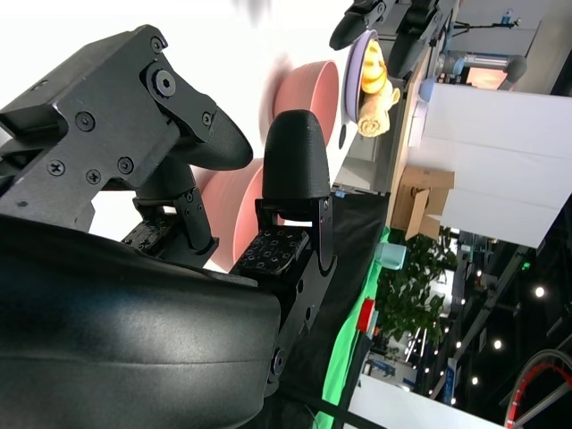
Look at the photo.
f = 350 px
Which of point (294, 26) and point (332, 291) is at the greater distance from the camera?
point (332, 291)

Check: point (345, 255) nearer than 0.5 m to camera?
No

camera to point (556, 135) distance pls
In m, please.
1.83

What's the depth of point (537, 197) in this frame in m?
2.04

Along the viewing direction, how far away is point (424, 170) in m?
2.13

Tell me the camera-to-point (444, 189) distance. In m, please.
2.08

